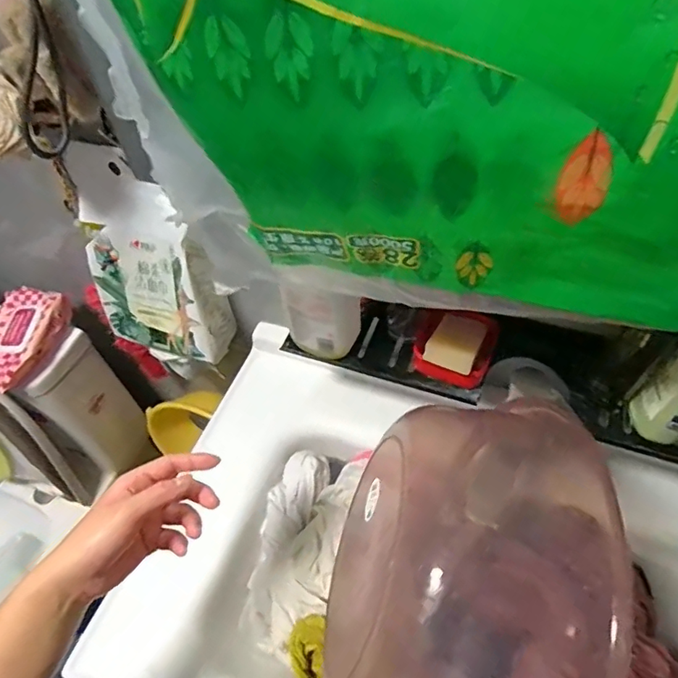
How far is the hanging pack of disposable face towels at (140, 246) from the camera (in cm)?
73.1
